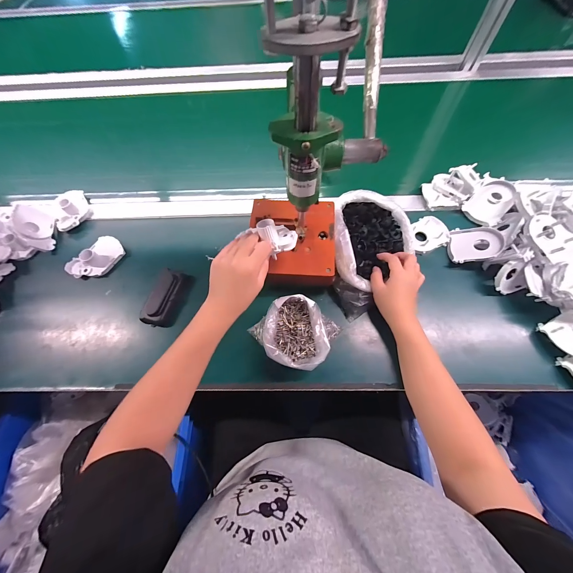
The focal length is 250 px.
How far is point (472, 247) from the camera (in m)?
0.456
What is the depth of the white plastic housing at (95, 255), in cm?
50.5
